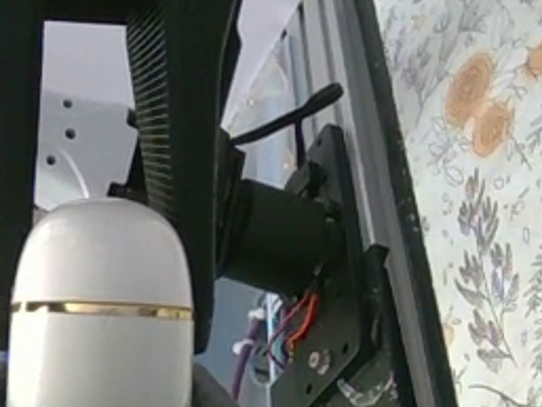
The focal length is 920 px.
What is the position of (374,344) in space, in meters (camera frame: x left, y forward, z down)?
(-0.052, 0.492, 0.075)

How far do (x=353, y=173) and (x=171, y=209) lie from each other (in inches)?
18.42

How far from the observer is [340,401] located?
50.7 cm

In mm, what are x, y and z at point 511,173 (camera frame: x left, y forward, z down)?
(-106, 440, -12)

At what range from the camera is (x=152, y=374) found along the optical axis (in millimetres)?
101

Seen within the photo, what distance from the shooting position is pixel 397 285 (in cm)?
50.3

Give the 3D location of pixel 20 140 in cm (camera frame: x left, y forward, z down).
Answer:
(3.6, 12.9, -0.9)

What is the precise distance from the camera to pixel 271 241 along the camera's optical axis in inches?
21.65

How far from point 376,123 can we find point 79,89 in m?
0.374

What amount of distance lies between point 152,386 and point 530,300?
31.8 cm

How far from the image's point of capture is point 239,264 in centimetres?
55.2

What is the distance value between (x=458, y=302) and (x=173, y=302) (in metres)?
0.350

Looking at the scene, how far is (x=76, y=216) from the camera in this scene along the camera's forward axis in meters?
0.107

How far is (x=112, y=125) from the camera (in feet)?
1.629

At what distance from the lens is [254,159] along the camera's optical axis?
77.8 centimetres

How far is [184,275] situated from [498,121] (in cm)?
37.7

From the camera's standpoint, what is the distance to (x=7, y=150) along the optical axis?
12.9cm
